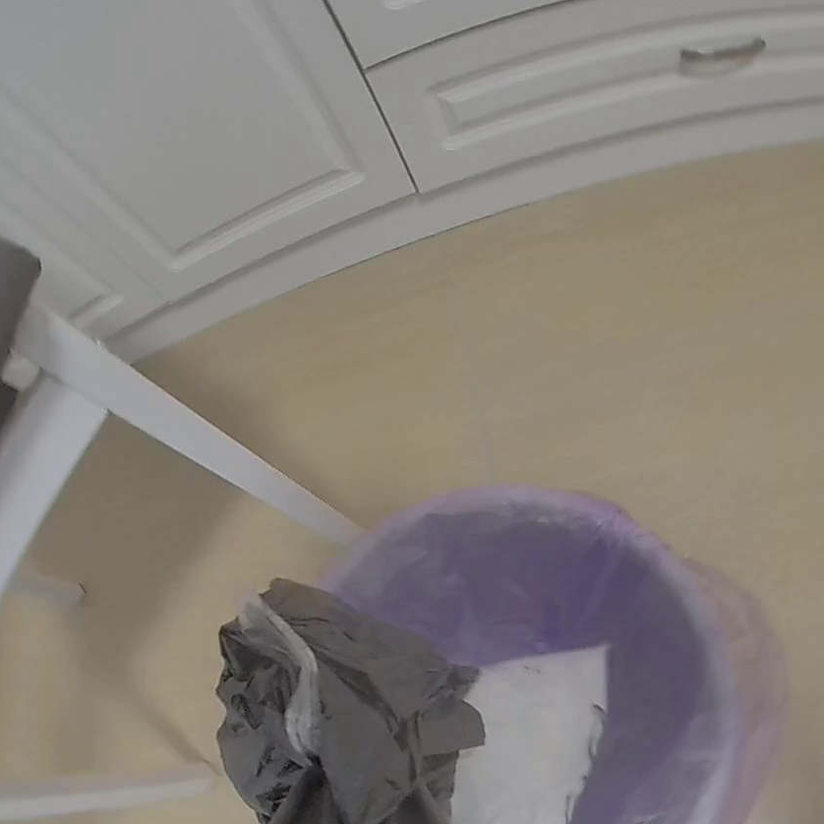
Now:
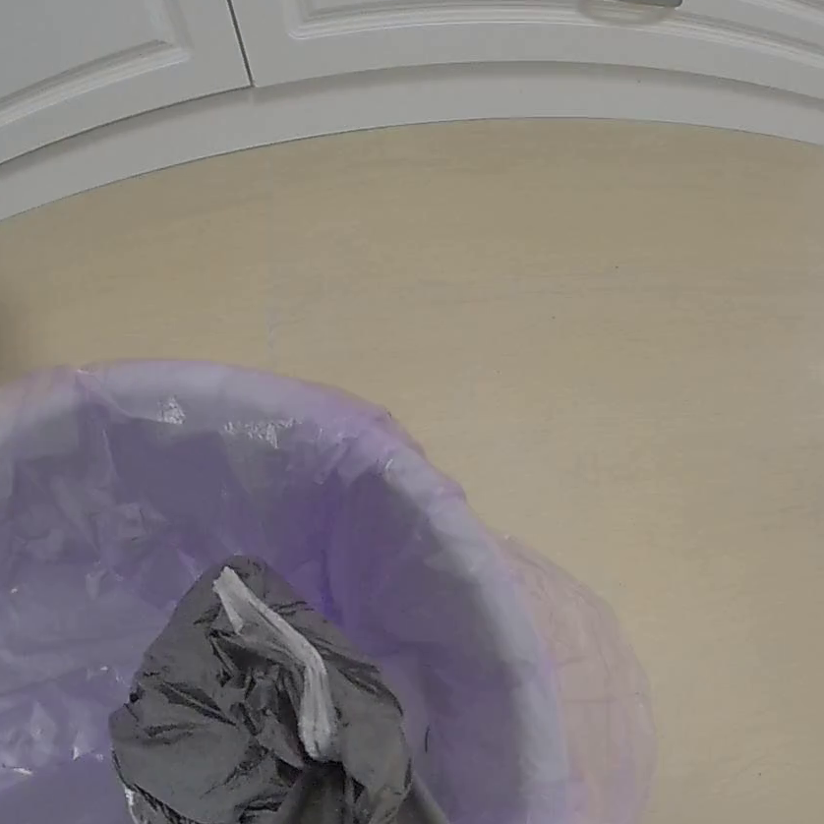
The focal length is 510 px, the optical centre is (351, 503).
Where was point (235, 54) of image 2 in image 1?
[400, 169]
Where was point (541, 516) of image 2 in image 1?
[715, 533]
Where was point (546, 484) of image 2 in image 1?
[717, 506]
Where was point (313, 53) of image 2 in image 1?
[464, 157]
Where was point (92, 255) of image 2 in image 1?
[310, 350]
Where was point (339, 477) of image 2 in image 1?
[601, 545]
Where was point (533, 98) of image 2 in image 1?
[654, 152]
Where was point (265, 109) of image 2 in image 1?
[431, 207]
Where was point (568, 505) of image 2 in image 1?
[736, 521]
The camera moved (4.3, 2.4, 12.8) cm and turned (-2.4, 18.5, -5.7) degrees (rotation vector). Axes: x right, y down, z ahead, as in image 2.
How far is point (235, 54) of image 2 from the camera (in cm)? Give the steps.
Same point in image 1: (400, 169)
Lens distortion: too large to triangulate
Estimated depth ≈ 40.6 cm
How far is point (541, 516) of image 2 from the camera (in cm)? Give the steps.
Same point in image 1: (715, 533)
Lens distortion: too large to triangulate
Estimated depth ≈ 36.5 cm
